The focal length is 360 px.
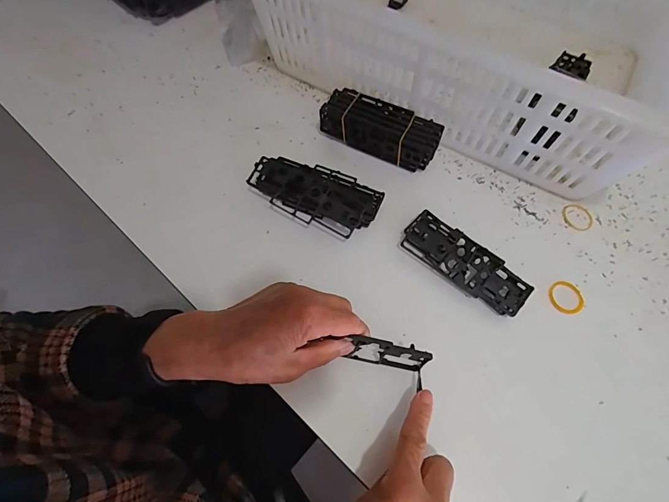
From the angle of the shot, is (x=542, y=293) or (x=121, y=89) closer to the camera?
(x=542, y=293)

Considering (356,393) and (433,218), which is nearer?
(356,393)

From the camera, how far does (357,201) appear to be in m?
0.36

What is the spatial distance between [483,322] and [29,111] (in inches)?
22.79

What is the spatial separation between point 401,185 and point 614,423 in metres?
0.29

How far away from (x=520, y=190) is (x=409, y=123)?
0.14m

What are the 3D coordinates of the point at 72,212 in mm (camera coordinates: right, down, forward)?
(-373, -55, 513)

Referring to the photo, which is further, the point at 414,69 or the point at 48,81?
the point at 48,81

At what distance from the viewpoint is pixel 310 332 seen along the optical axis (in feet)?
0.84

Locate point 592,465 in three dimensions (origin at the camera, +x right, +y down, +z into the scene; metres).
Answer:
(0.204, 0.170, 0.289)

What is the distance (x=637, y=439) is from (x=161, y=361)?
0.38m

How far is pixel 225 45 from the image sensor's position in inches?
20.23

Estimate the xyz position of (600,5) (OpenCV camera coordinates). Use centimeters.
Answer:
(36.8, -34.0, 51.4)

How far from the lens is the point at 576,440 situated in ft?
0.97

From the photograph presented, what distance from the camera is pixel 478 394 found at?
0.31 metres

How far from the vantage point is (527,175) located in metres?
0.40

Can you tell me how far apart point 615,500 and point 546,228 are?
240mm

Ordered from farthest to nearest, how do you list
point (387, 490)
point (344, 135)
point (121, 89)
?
point (121, 89) > point (344, 135) > point (387, 490)

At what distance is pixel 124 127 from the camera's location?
17.31 inches

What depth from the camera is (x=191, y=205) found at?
393mm

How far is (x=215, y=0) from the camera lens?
558 mm

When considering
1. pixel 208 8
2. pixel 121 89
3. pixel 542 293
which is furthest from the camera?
pixel 208 8

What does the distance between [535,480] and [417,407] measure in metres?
0.11
